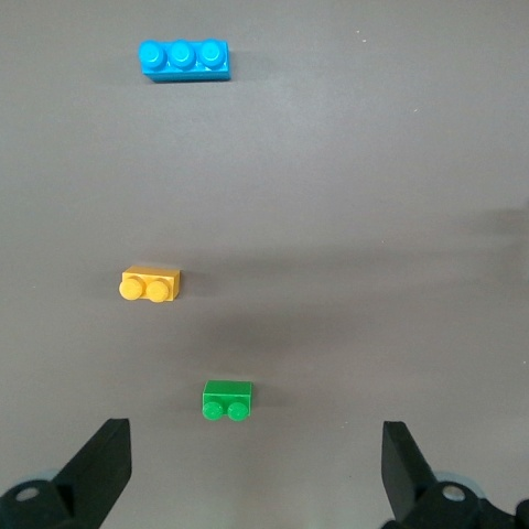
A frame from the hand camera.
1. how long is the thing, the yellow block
around 6.7 centimeters
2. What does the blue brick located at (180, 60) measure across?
Looks like 4.5 centimeters.
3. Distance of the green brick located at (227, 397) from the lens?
I'd say 55.9 centimeters.
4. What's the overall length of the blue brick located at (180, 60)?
That's around 9.2 centimeters.
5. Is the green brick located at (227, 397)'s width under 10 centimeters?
yes
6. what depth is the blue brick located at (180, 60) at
Its depth is about 45.3 centimeters.
